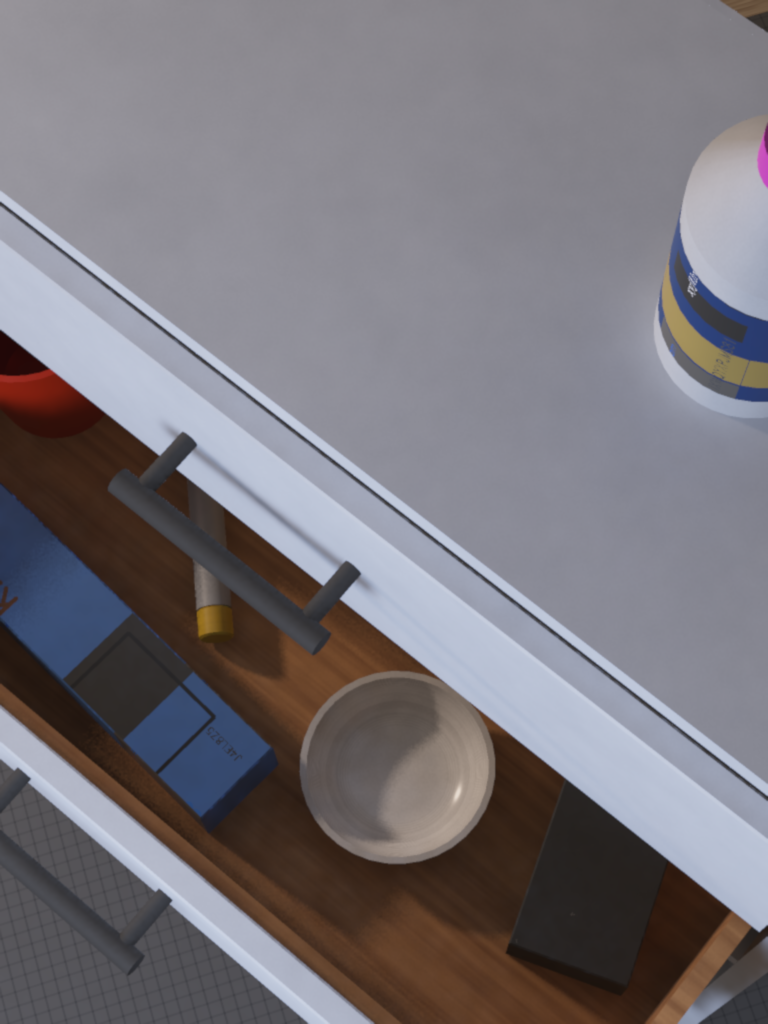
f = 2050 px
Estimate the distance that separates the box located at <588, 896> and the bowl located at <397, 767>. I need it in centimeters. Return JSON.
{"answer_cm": 10.9}
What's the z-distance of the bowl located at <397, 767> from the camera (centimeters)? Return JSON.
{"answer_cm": 93.7}
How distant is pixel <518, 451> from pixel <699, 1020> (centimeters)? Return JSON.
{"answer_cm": 51.3}
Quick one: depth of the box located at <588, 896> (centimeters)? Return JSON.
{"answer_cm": 88.5}
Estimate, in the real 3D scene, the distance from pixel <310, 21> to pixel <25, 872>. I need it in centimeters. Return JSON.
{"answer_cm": 37.1}
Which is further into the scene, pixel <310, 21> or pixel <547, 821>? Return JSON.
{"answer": "pixel <547, 821>"}
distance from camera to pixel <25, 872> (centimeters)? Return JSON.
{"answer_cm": 86.3}
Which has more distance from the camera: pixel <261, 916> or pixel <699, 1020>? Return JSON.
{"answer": "pixel <699, 1020>"}
